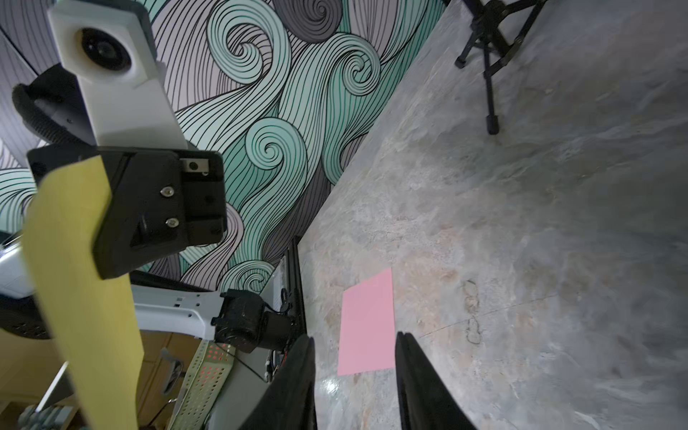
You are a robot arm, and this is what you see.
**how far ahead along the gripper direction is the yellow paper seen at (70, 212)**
roughly 2.8 cm

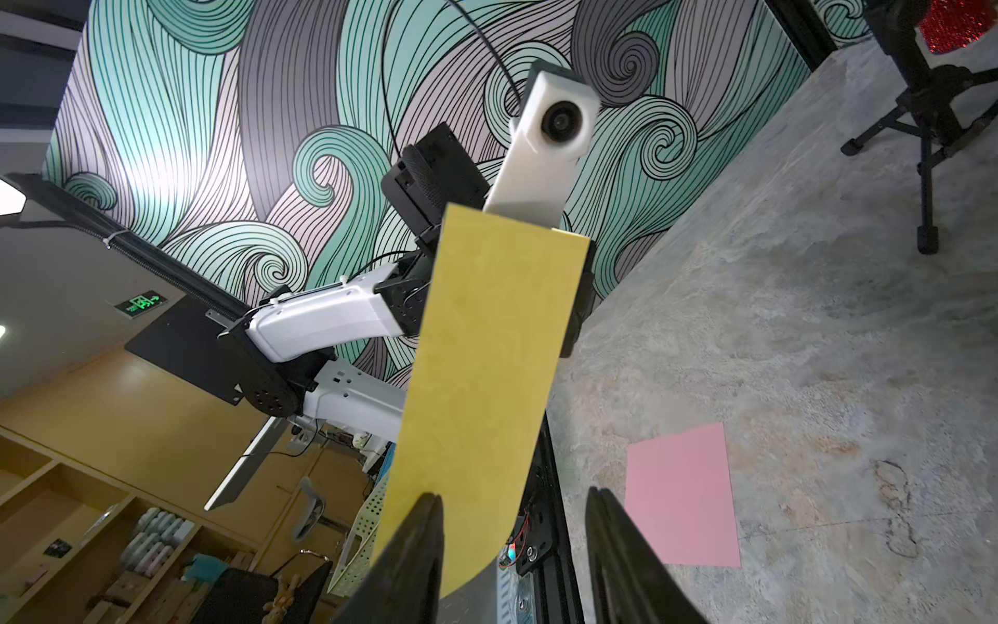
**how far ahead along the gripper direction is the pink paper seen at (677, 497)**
roughly 17.1 cm

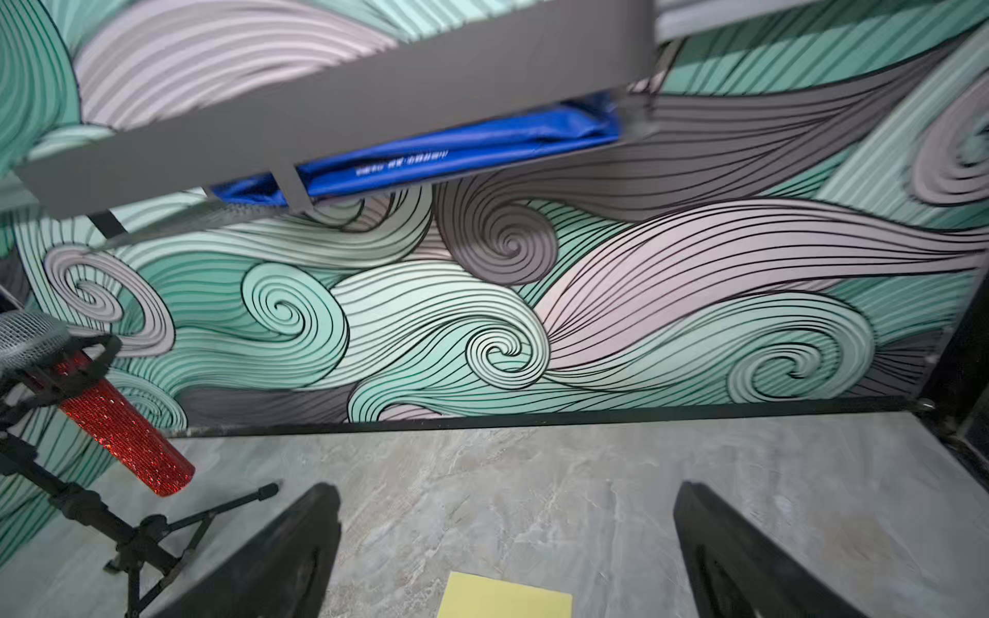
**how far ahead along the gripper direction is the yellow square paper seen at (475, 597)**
roughly 10.8 cm

